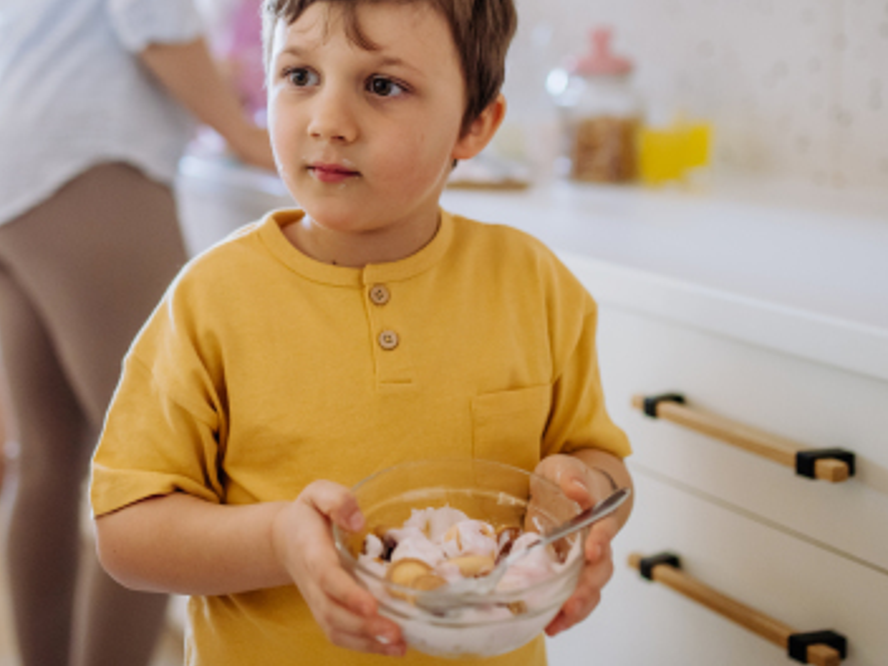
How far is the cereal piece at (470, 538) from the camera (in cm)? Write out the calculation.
Opposite edges: (442, 542), (497, 542)
Actual span ≈ 3.1 cm
Span in the image = 497 - 442 = 55 px
Focal length ≈ 1320 px
Depth = focal length * actual span / span in the image = 1320 * 3.1 / 55 = 74.4 cm
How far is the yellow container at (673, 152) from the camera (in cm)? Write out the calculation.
Opposite edges: (635, 150), (710, 150)
Actual span ≈ 10.2 cm
Span in the image = 710 - 635 = 75 px
Depth = focal length * actual span / span in the image = 1320 * 10.2 / 75 = 179.5 cm
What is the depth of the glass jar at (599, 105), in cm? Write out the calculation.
Opposite edges: (593, 28), (630, 181)
Actual span ≈ 22.0 cm
Span in the image = sqrt((630 - 593)^2 + (181 - 28)^2) = 157 px
Depth = focal length * actual span / span in the image = 1320 * 22.0 / 157 = 185.0 cm
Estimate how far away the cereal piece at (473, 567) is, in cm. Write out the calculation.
Opposite edges: (445, 564), (495, 566)
Actual span ≈ 2.7 cm
Span in the image = sqrt((495 - 445)^2 + (566 - 564)^2) = 50 px
Depth = focal length * actual span / span in the image = 1320 * 2.7 / 50 = 71.3 cm
